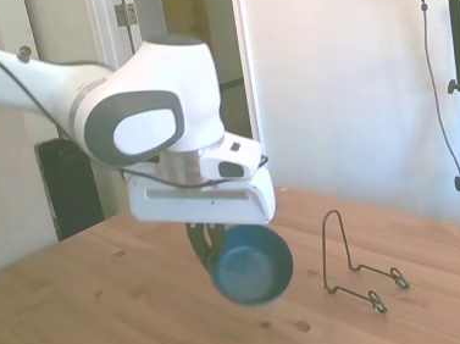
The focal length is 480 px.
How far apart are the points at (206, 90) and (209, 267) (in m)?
0.279
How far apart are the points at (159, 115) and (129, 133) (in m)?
0.036
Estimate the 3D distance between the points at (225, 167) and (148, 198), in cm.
13.3
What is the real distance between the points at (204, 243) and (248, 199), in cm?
10.8
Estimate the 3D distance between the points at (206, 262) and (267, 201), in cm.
15.2
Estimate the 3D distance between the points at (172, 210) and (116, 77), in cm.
21.2
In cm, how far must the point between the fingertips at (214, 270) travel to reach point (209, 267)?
1.8
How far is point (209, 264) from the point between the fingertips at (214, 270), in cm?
2.3
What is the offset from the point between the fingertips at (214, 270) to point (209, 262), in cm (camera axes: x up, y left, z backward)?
1.6, 0.5, 1.8
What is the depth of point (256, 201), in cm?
62.3
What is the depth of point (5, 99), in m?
0.531
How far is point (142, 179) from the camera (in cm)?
63.7
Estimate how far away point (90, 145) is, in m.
0.499
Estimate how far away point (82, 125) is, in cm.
50.0
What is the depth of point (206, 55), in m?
0.571
